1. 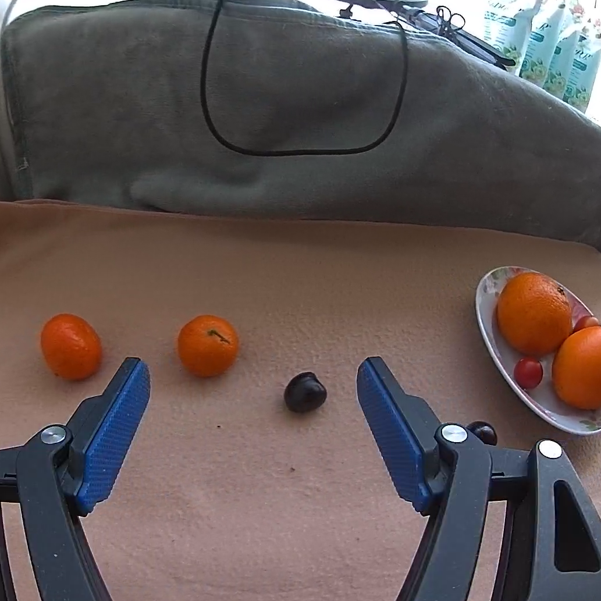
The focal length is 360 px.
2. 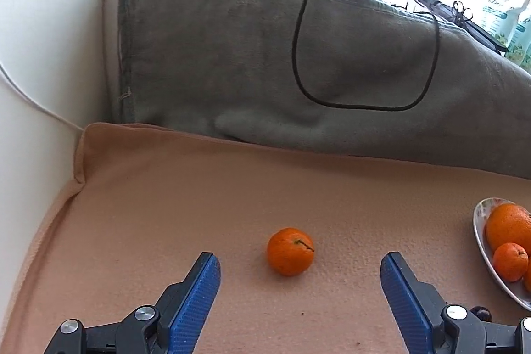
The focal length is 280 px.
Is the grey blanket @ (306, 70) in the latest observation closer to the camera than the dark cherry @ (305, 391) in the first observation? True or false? False.
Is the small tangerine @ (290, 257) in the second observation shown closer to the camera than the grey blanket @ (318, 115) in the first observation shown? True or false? True.
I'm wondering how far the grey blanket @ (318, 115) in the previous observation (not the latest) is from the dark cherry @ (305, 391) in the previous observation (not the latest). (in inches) 8.0
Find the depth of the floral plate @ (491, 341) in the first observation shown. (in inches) 8.6
